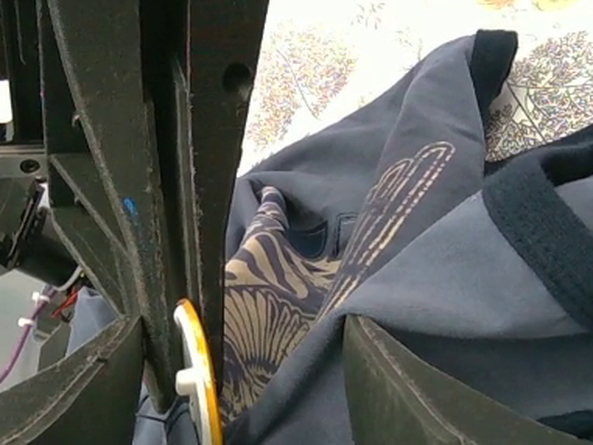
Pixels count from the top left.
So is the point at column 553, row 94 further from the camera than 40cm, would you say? No.
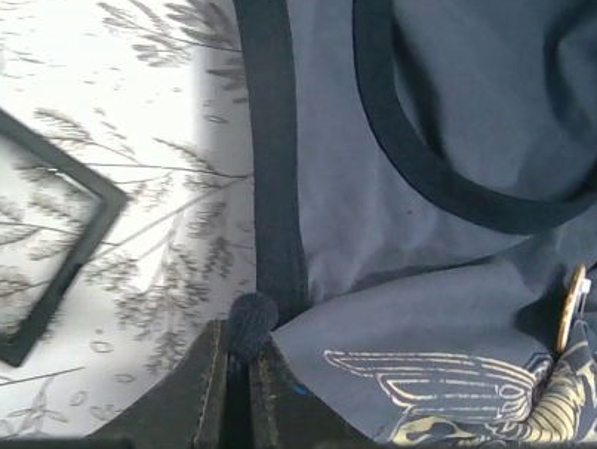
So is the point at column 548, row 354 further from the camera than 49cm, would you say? No.
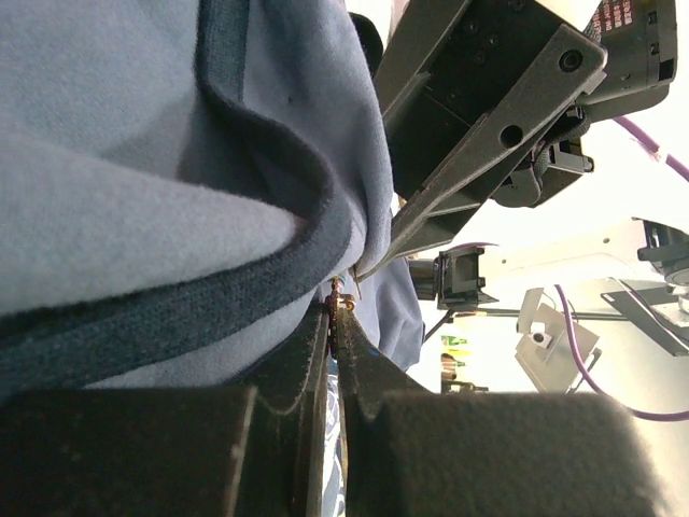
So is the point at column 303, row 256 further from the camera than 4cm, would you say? Yes.
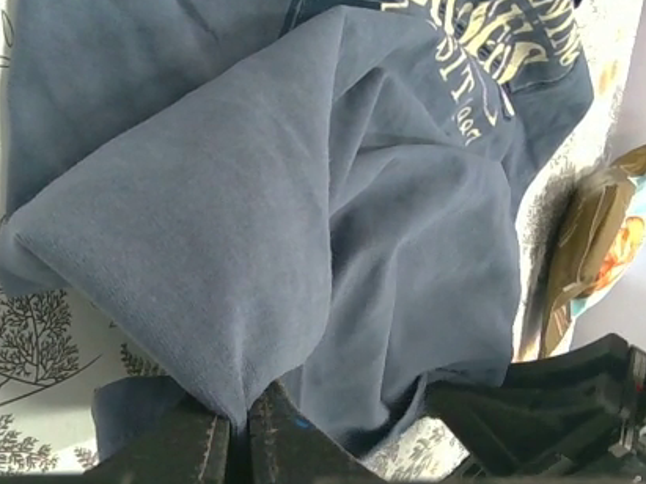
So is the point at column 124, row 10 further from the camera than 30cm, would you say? No.
